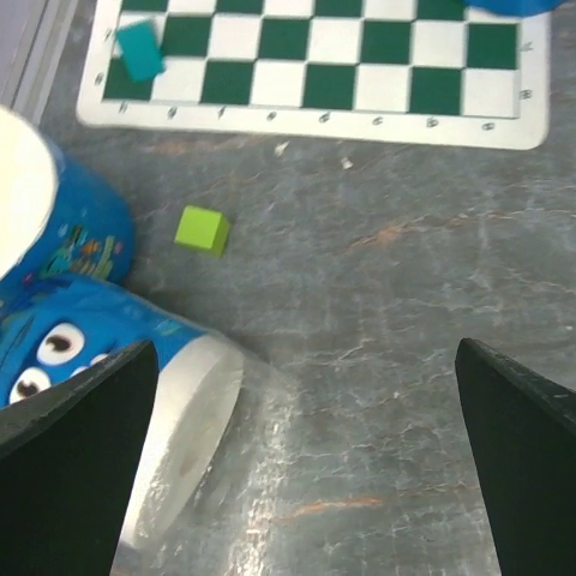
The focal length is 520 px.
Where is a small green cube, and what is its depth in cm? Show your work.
Position in the image: (204, 227)
Edges: (180, 222), (227, 237)
Apparent span = √((227 − 180)² + (237 − 222)²) = 49 px
Real span ≈ 3.1 cm
Depth = focal length × real span ÷ apparent span = 520 × 3.1 ÷ 49 = 32.9 cm
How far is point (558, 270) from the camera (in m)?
0.330
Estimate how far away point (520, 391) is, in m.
0.105
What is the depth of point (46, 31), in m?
0.407
